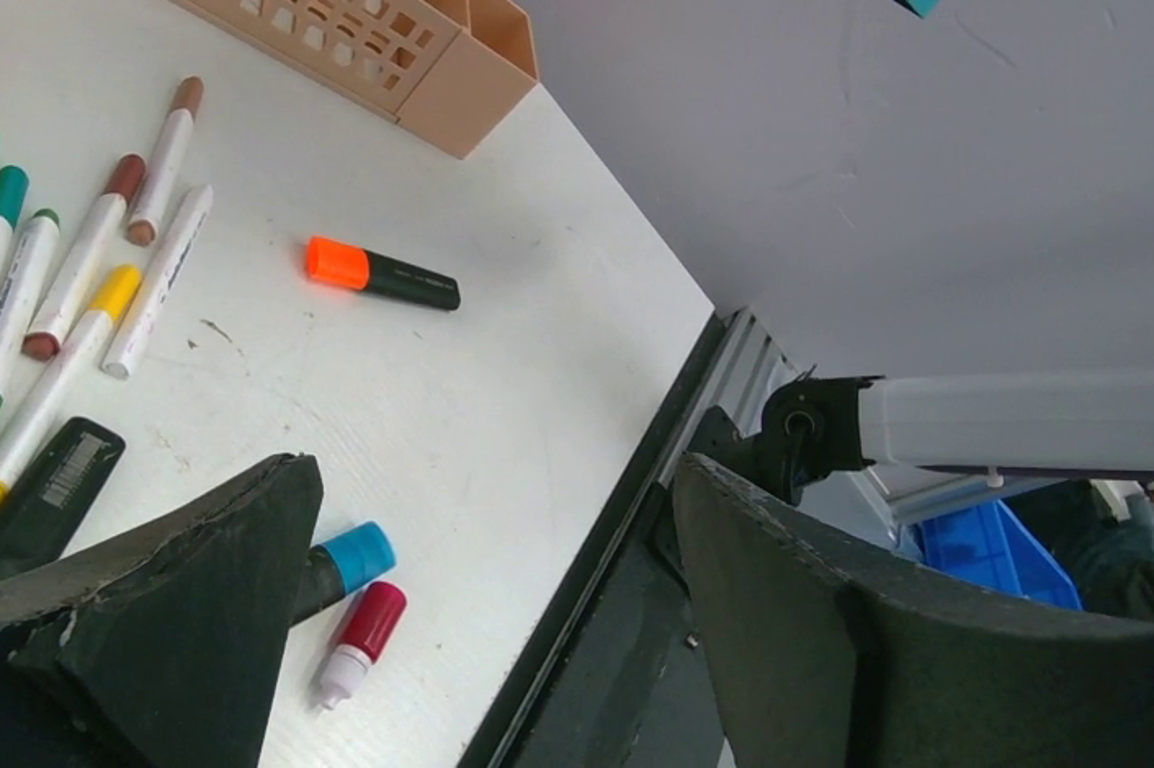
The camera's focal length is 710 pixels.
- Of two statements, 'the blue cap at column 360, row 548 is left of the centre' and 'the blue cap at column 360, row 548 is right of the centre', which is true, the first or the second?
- the first
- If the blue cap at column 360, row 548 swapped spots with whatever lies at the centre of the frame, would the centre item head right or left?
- left
